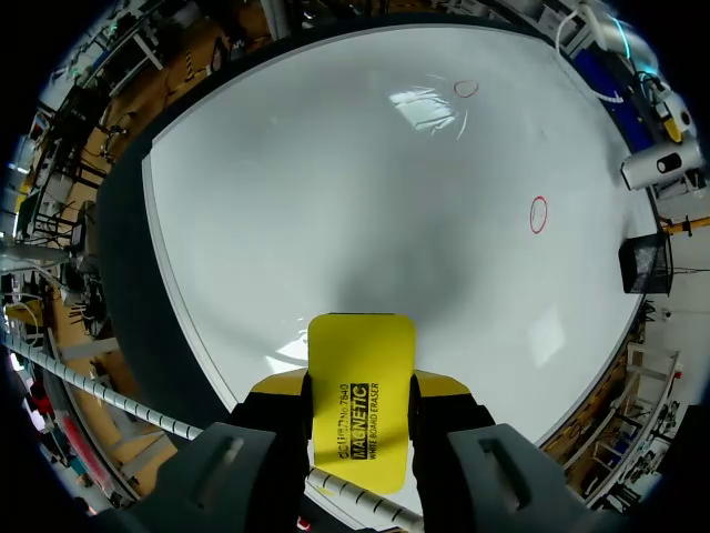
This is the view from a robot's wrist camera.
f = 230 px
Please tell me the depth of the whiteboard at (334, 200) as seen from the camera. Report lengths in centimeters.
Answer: About 17.5 cm from the camera.
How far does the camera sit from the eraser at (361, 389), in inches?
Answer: Maybe 3.5 in.
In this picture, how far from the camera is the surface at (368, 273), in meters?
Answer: Its depth is about 0.174 m.
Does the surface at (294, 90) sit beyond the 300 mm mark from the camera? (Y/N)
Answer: N
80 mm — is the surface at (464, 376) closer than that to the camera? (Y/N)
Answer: N
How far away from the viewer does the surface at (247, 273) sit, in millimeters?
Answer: Roughly 172 mm from the viewpoint.
